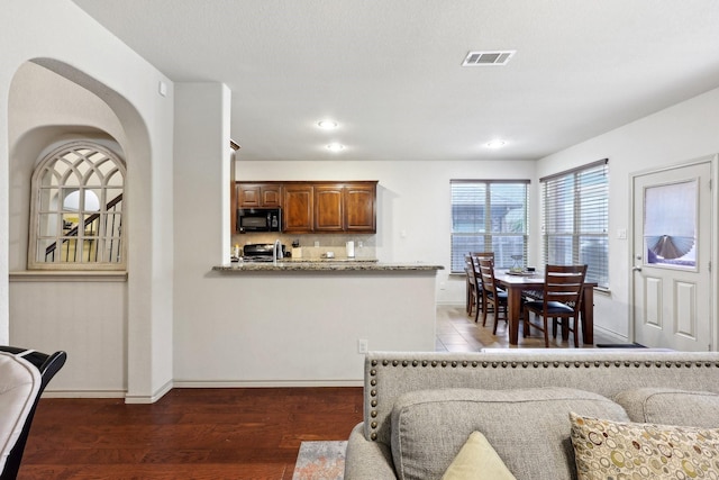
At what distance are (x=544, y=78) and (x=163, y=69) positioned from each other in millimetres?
2996

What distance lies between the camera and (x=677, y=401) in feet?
3.66

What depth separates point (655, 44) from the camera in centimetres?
249

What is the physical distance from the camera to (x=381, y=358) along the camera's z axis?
1274mm

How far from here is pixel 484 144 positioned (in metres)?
5.39

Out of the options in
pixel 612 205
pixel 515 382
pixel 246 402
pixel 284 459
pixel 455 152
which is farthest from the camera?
pixel 455 152

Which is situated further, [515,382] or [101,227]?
[101,227]

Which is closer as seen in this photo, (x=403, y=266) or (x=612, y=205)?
(x=403, y=266)

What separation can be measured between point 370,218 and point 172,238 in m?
3.55

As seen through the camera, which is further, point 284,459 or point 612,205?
point 612,205

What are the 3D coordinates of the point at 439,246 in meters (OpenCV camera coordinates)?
(1.40, 0.12, 6.59)

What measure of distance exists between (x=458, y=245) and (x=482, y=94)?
3609mm

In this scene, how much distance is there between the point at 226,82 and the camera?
10.3ft

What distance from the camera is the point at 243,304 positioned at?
312 centimetres

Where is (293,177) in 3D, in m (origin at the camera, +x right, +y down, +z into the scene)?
(-1.14, -1.09, 6.54)

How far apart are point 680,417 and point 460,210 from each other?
18.9 ft

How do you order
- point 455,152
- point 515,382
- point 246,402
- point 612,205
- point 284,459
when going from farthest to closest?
1. point 455,152
2. point 612,205
3. point 246,402
4. point 284,459
5. point 515,382

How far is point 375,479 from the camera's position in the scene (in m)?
1.02

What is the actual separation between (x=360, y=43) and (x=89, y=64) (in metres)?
1.64

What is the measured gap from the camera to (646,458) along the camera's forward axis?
95 cm

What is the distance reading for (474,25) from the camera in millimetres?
2291

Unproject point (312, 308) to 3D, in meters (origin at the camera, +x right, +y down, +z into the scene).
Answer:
(-0.39, 0.57, 3.14)

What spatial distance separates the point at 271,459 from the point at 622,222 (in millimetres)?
4586
